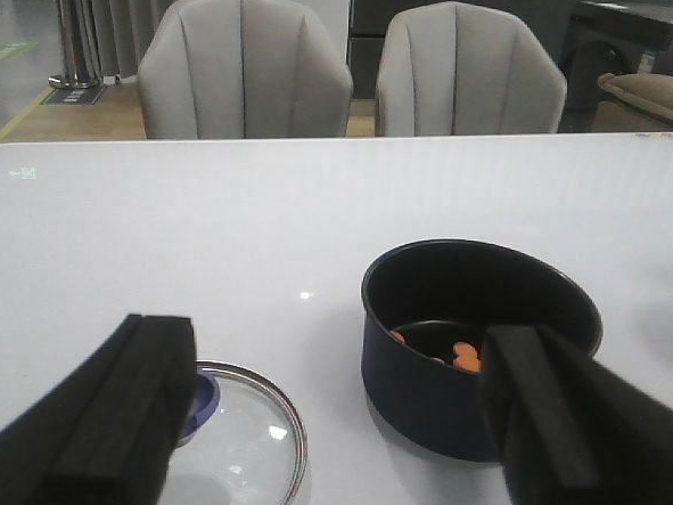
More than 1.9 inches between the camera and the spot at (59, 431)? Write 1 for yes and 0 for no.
1

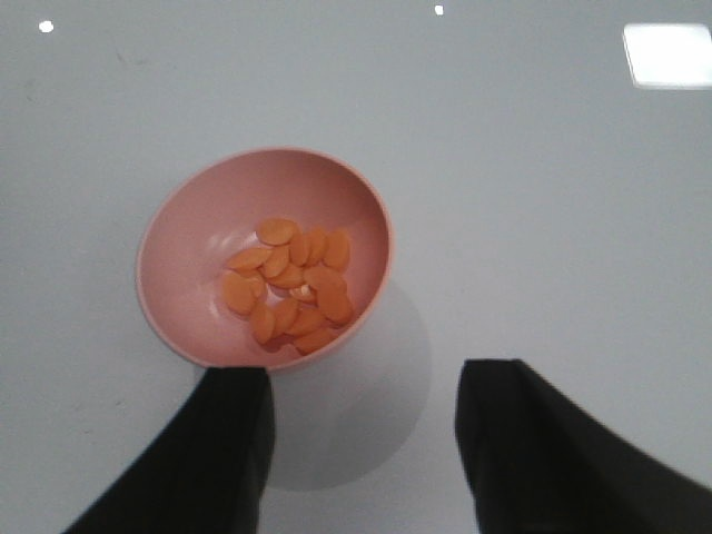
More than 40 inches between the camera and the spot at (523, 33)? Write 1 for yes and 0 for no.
0

